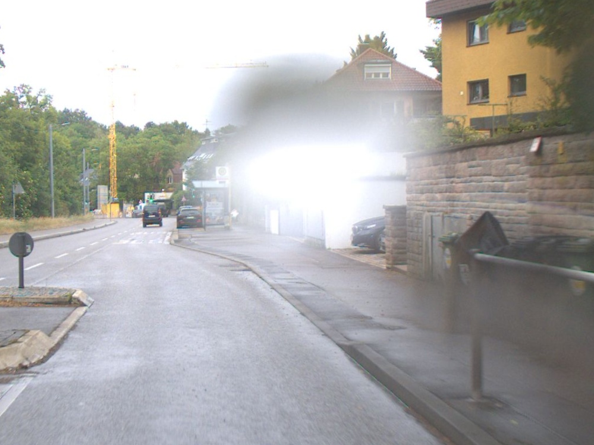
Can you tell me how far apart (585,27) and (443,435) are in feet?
16.6

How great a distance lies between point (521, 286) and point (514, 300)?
0.34m

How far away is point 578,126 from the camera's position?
32.5ft

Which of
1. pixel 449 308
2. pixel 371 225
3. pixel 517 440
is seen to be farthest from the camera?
pixel 371 225

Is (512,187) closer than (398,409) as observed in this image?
No

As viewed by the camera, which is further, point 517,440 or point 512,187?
point 512,187

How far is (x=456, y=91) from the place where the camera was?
45362 millimetres

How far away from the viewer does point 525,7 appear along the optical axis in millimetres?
11841

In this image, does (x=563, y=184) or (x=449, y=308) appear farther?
(x=449, y=308)

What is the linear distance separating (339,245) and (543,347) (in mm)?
21112

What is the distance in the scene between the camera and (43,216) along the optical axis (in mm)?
78296

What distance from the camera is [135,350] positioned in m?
10.0

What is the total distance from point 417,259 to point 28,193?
57012 millimetres

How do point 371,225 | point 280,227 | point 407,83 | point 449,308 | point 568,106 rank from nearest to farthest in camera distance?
point 568,106, point 449,308, point 371,225, point 280,227, point 407,83

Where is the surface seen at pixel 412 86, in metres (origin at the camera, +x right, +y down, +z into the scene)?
(7.87, -8.93, 66.85)

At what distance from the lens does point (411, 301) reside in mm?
15083

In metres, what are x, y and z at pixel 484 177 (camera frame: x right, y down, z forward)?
(2.95, -0.67, 15.52)

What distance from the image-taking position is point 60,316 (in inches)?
501

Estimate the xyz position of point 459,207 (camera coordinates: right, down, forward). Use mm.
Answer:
(2772, -252, 16839)

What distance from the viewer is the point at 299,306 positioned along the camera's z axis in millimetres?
14908

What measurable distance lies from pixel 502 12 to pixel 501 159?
10.0 ft

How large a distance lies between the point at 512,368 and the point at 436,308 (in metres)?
5.46

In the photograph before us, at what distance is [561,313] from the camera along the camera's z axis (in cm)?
1103
